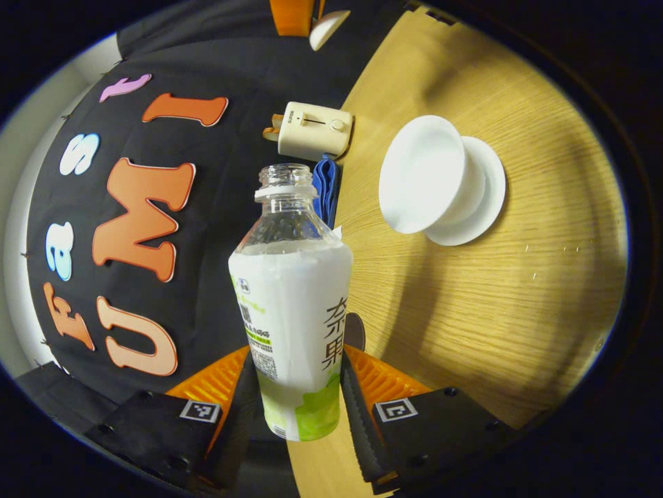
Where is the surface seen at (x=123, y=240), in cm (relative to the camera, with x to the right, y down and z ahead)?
(-59.8, -3.4, 43.2)

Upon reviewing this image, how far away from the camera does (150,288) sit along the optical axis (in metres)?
0.464

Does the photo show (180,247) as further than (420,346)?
Yes

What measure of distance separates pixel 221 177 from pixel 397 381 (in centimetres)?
64.6

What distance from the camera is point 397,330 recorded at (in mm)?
198

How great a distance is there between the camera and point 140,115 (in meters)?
0.386

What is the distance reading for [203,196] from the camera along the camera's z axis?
1.724 feet

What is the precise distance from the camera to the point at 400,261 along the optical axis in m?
0.230

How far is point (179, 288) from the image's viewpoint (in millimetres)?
498

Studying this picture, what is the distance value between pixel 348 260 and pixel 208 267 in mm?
557

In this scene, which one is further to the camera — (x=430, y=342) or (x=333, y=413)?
(x=430, y=342)

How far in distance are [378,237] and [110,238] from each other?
731 millimetres

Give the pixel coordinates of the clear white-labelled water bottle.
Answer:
[292, 304]

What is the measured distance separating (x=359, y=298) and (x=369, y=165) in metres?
0.251

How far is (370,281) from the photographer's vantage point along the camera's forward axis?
0.935 feet

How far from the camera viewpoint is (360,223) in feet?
1.175

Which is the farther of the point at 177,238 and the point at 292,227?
the point at 177,238

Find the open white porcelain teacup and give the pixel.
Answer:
[423, 173]

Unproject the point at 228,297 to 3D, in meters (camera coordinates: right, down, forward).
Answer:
(-0.283, 0.153, 0.551)
